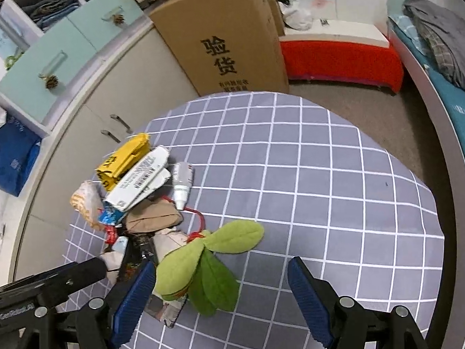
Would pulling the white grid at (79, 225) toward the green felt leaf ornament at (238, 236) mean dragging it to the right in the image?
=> Yes.
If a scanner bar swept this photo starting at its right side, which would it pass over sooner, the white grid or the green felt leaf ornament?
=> The green felt leaf ornament.
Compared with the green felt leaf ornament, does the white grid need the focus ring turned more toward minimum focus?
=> No.
